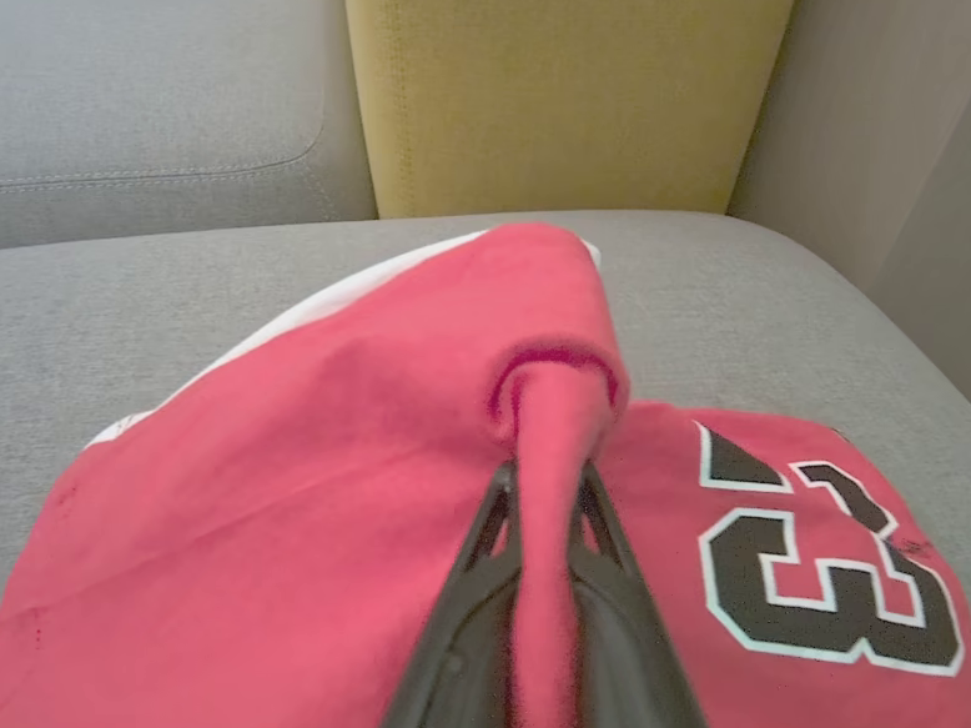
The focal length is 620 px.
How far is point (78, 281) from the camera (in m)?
0.30
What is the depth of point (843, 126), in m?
0.41
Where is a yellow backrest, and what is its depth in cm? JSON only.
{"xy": [559, 63], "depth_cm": 41.9}
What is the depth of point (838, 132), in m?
0.41
